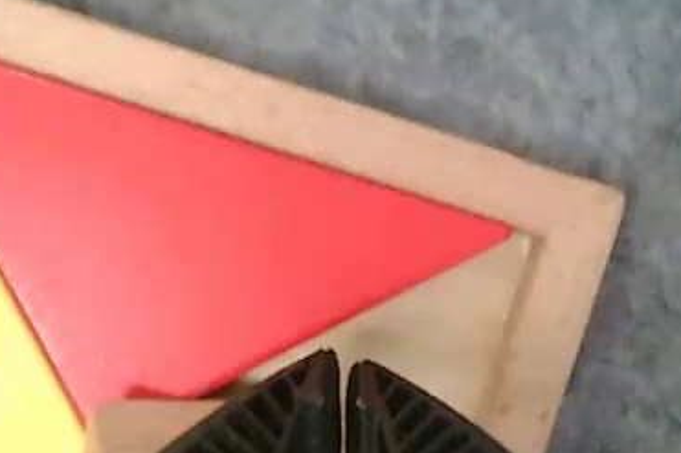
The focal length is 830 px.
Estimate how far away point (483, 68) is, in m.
0.136
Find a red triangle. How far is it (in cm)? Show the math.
Pixel: (171, 250)
Endpoints: (101, 403), (191, 125)
Size in pixels = √((191 - 101)² + (403 - 125)²) = 292 px
True size ≈ 4.5 cm
Depth = focal length · true size / size in pixels = 830 · 4.5 / 292 = 12.8 cm
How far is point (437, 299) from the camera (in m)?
0.134
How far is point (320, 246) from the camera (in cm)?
13.0
